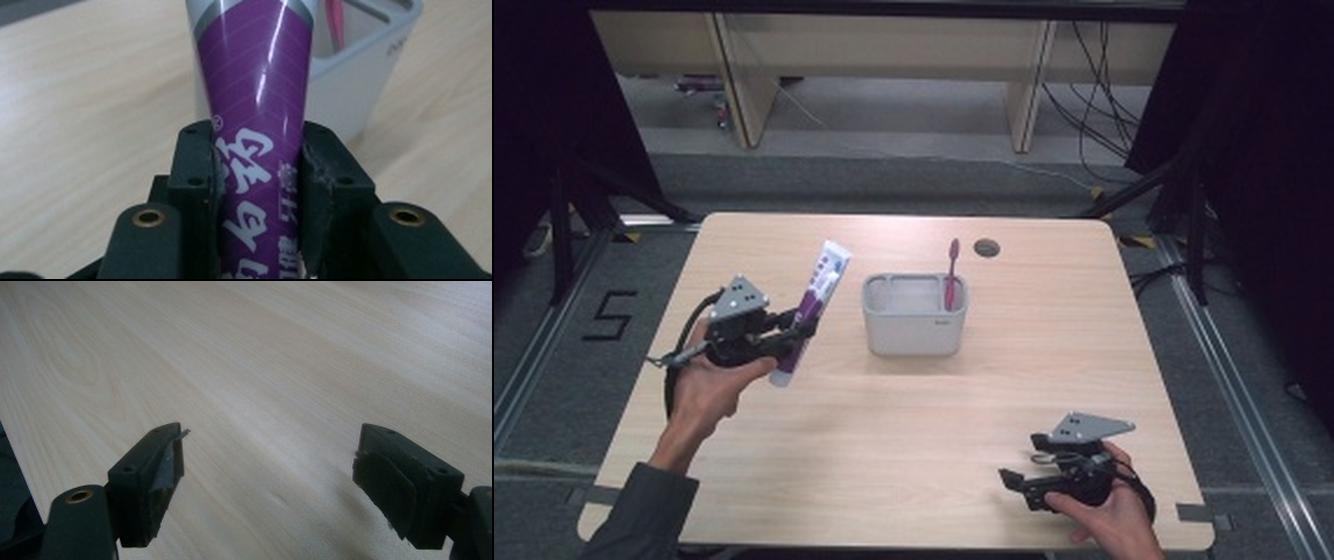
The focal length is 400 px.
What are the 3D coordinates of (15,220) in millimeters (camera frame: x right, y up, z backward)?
(-149, -52, -253)

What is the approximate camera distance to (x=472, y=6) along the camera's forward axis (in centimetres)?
51.2

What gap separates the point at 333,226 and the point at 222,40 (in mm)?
44

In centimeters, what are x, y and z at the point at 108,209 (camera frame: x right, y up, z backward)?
(-9.2, -4.7, -26.6)

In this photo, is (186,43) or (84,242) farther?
(186,43)

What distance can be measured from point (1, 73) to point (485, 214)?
0.410 m

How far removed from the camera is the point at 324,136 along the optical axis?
0.306 feet

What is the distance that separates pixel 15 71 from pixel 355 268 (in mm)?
367

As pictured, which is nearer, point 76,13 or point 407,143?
point 407,143

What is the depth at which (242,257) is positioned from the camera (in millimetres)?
84

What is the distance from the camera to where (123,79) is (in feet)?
1.176

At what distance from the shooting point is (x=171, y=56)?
389 millimetres

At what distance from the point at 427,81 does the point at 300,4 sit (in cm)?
35.1

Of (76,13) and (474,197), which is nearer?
(474,197)

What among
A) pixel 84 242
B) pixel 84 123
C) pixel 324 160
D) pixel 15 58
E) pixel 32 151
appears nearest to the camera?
pixel 324 160

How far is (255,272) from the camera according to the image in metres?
0.084

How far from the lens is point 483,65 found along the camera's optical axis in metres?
0.425

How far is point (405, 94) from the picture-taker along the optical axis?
1.253 feet

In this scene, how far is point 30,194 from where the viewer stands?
267 mm

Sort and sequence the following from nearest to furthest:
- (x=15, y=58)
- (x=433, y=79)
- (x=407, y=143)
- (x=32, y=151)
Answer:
(x=32, y=151), (x=407, y=143), (x=15, y=58), (x=433, y=79)

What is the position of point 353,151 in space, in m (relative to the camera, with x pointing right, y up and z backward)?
(0.085, -0.009, -0.325)

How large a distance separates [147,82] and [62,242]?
0.532 feet

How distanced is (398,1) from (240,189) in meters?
0.243
